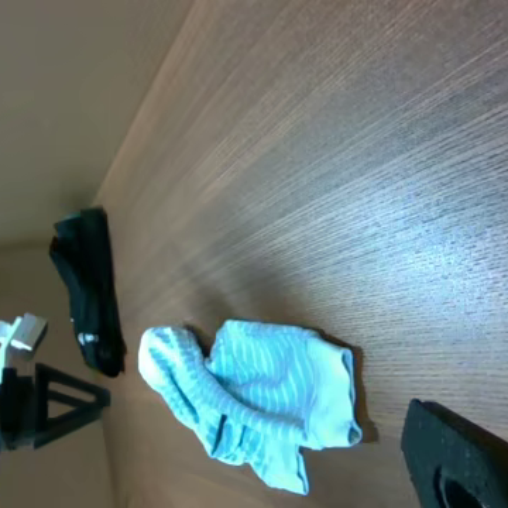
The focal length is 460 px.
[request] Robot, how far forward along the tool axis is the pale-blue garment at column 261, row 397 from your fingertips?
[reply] About 0.215 m.
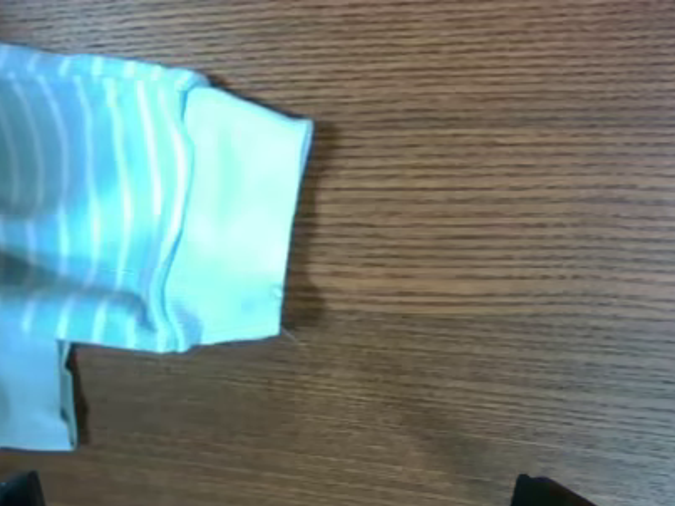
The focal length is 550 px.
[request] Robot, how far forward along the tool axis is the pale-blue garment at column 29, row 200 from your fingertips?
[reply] About 0.095 m.
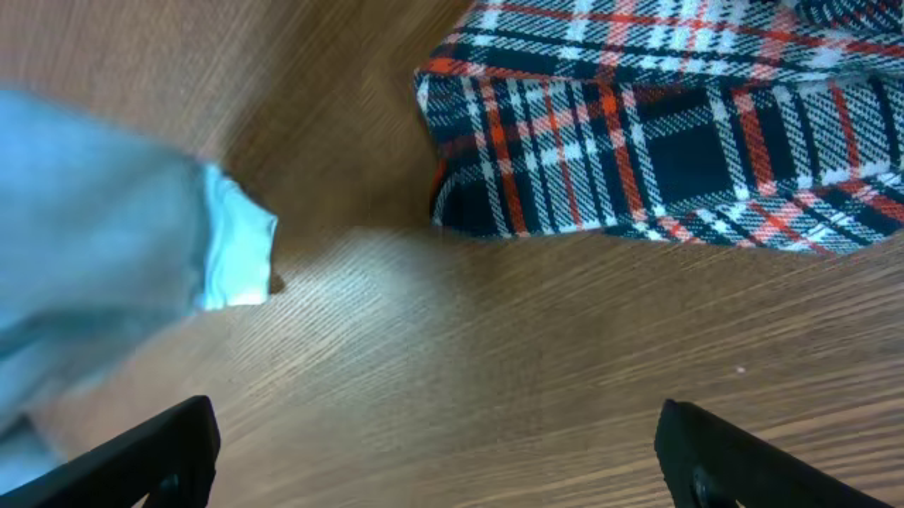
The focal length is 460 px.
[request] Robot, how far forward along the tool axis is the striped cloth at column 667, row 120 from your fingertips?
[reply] About 0.071 m.
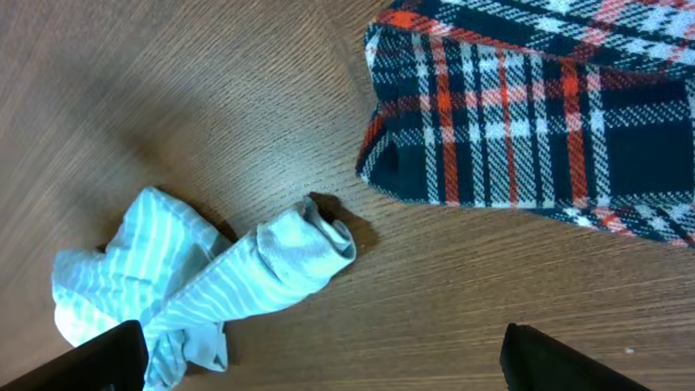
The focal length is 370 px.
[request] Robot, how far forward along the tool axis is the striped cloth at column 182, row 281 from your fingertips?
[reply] About 0.128 m.
